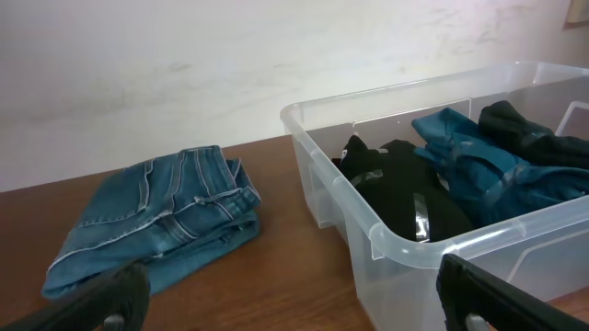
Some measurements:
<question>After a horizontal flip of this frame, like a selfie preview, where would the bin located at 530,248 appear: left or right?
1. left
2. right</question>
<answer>1.</answer>
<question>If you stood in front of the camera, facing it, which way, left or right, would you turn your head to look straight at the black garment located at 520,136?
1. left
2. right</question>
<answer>1.</answer>
